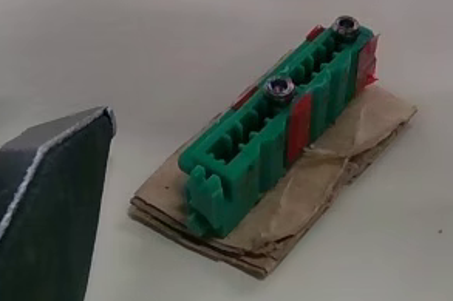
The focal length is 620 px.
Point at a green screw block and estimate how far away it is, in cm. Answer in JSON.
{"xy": [240, 156], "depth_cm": 9.9}
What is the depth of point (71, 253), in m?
0.079
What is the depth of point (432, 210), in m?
0.109
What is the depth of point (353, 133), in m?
0.120
